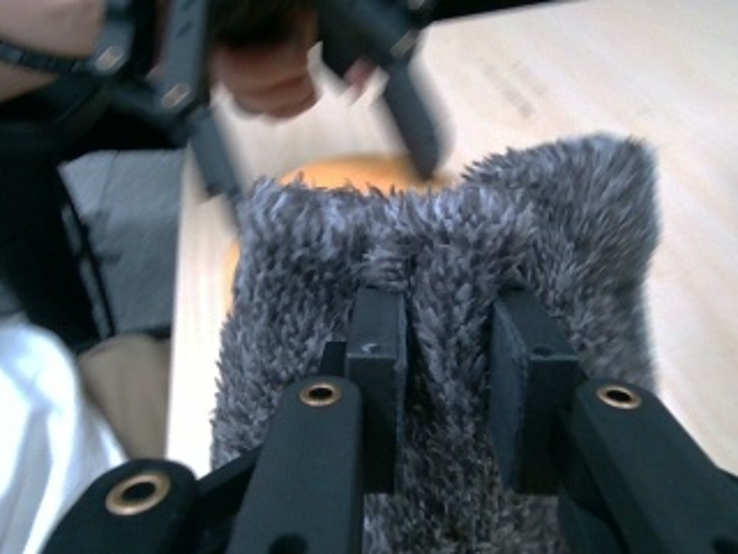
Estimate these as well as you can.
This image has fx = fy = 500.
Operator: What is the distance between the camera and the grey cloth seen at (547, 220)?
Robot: 9.7 cm from the camera.
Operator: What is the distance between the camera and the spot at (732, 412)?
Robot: 20.6 cm from the camera.
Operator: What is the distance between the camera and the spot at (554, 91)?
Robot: 40.4 cm from the camera.
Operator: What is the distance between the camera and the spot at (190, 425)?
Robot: 23.1 cm from the camera.
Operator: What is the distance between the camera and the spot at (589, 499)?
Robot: 6.3 cm from the camera.
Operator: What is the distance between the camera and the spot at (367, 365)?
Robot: 7.2 cm from the camera.
